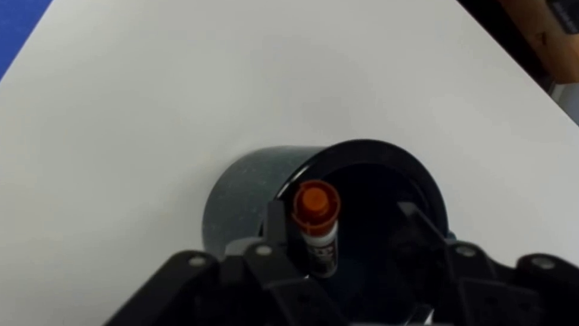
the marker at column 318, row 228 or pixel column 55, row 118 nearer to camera The marker at column 318, row 228
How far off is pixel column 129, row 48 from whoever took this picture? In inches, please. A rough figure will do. 9 in
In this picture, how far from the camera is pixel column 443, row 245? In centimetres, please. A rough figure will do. 13 cm
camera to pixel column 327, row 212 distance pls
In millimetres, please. 159 mm
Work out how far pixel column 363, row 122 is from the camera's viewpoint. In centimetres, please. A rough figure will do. 30 cm
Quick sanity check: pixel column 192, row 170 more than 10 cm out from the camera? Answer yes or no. Yes
